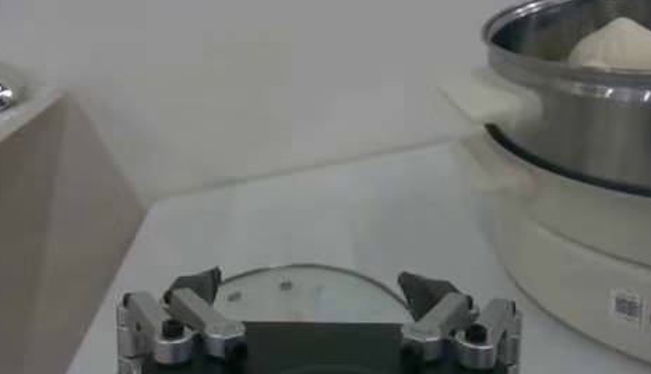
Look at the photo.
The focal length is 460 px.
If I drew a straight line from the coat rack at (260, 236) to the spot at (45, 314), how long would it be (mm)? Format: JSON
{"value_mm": null}
